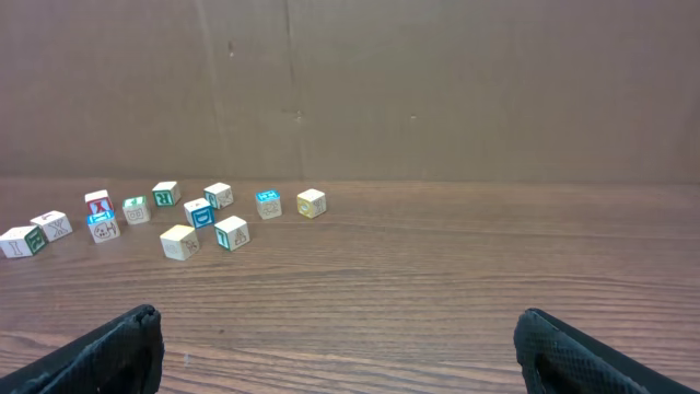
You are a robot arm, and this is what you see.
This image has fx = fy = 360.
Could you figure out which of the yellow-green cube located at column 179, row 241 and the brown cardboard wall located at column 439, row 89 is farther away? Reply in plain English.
The brown cardboard wall, by depth.
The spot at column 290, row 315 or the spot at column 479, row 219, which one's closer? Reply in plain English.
the spot at column 290, row 315
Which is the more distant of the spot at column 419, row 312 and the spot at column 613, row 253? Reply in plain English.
The spot at column 613, row 253, it's more distant.
